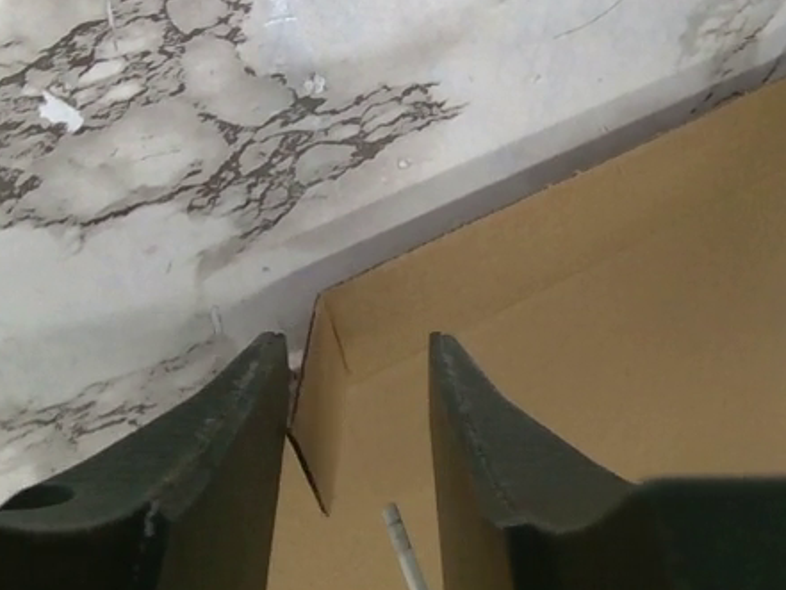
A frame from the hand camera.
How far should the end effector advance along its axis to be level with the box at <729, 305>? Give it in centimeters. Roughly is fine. 6cm.
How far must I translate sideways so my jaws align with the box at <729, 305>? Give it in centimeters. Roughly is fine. Right 11cm.
